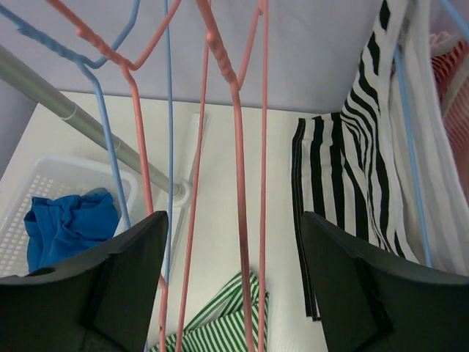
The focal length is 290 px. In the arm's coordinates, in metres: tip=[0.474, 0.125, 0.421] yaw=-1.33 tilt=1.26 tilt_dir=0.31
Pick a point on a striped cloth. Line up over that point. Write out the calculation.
Striped cloth: at (215, 330)
Where the gripper would land: (283, 271)
Gap right in the picture ≈ -0.120 m
Gap up in the picture ≈ -0.094 m
Picture right, in the arm's axes = (cos(yaw), sin(yaw)) = (cos(-1.33), sin(-1.33)) = (0.238, -0.971)
Picture up, in the arm's axes = (-sin(yaw), cos(yaw)) = (0.971, 0.238)
Move = gap right × picture right + gap up × picture up = -0.120 × (0.238, -0.971) + (-0.094) × (0.971, 0.238) = (-0.120, 0.094) m
Target = tip + move = (0.474, 0.125) + (-0.120, 0.094) = (0.354, 0.219) m
Distance to move = √((-0.120)² + 0.094²) = 0.152 m
Lined up already (within 0.02 m)? 0.152 ≥ 0.02, so no
